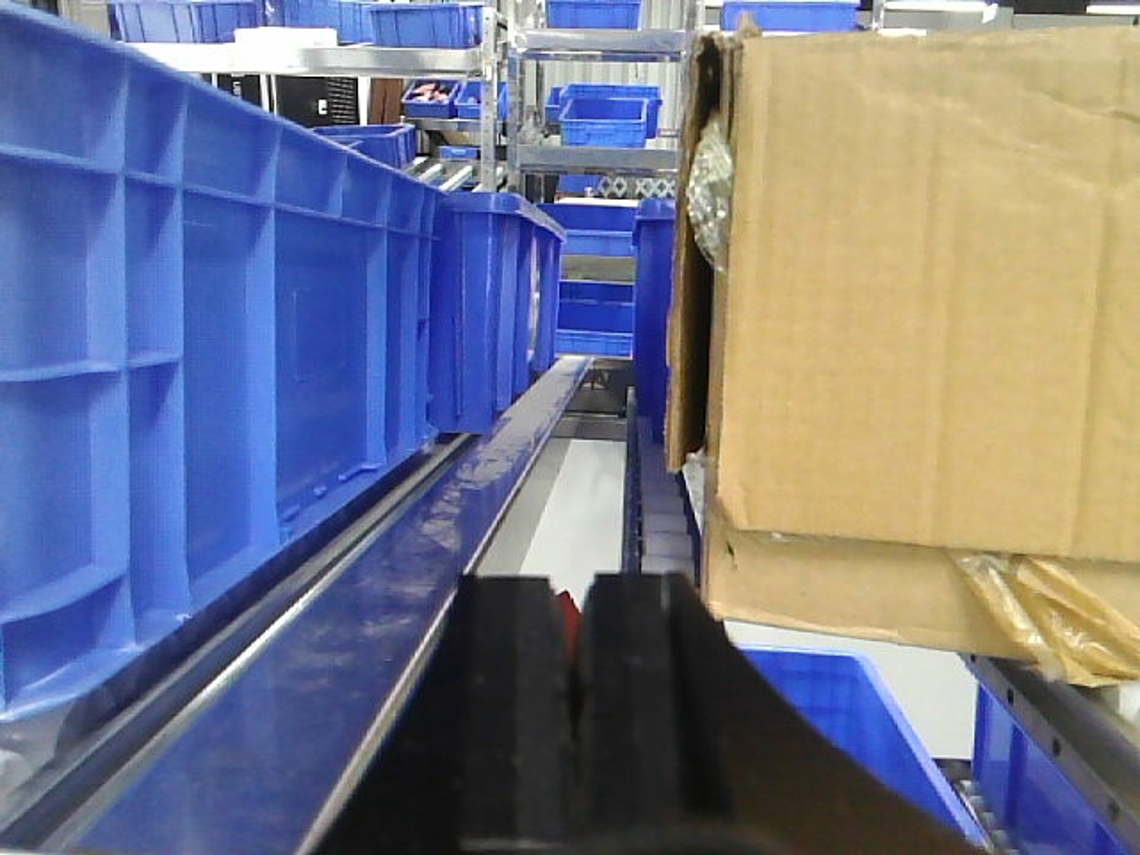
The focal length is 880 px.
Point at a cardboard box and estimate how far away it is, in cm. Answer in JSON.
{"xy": [927, 285], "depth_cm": 26.7}
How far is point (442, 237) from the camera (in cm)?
57.1
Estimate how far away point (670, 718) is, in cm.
8.3
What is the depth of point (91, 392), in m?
0.223
